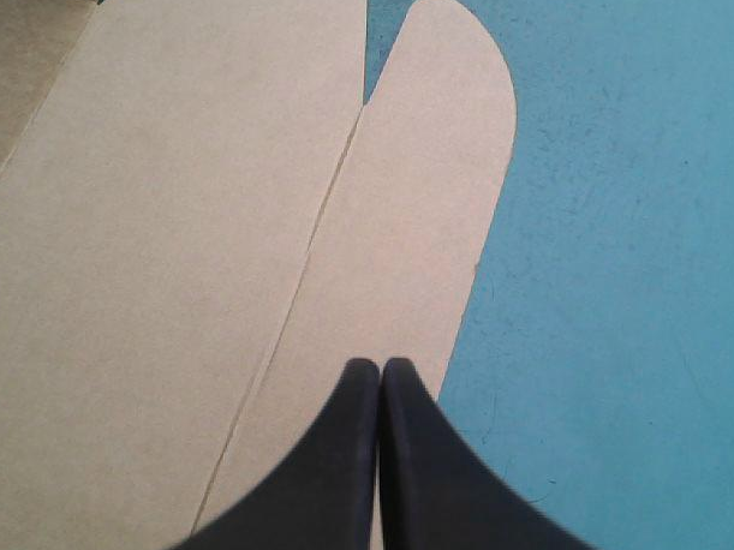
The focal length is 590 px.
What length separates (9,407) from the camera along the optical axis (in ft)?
1.04

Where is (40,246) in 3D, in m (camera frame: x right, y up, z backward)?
(-0.185, 0.016, -0.341)

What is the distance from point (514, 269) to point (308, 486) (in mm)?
299

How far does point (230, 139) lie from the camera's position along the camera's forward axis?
1.205 feet

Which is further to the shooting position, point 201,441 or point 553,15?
point 553,15

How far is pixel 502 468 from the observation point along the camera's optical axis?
33.0 centimetres

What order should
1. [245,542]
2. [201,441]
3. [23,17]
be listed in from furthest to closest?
1. [23,17]
2. [201,441]
3. [245,542]

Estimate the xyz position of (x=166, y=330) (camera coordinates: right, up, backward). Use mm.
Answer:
(-111, -31, -334)

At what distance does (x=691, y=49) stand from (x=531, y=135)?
13.3cm

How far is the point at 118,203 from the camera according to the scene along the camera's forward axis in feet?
1.15

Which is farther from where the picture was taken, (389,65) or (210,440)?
(389,65)

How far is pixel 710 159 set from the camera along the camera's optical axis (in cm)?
38.0

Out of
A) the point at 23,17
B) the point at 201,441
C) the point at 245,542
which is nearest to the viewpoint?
the point at 245,542

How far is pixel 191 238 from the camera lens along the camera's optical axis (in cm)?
34.8

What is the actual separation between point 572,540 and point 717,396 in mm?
335

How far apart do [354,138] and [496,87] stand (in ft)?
0.33

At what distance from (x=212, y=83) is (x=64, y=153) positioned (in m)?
0.10

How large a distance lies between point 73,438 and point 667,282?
344 mm

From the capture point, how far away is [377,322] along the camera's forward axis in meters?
0.34

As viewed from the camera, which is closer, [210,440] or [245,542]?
[245,542]

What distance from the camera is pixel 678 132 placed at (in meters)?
0.38

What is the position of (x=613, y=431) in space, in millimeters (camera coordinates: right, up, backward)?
(137, -87, -338)

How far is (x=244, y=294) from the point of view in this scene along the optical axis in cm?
34.1
